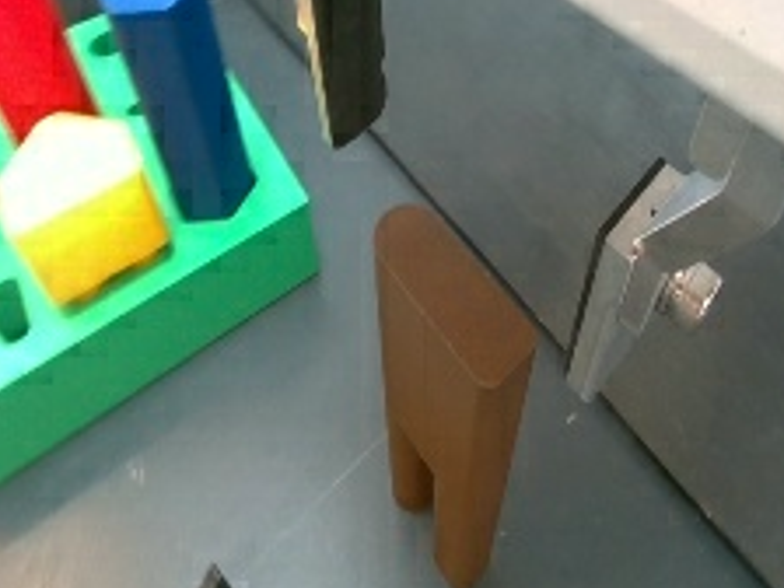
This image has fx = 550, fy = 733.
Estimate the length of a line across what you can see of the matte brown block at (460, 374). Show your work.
Physical size ≈ 14.6 cm
Edges: (450, 232), (475, 581)
Size in the image = sqrt((475 - 450)^2 + (581 - 232)^2) = 350 px
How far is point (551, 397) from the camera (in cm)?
33.2
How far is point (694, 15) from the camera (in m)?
0.07
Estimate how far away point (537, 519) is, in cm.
29.7
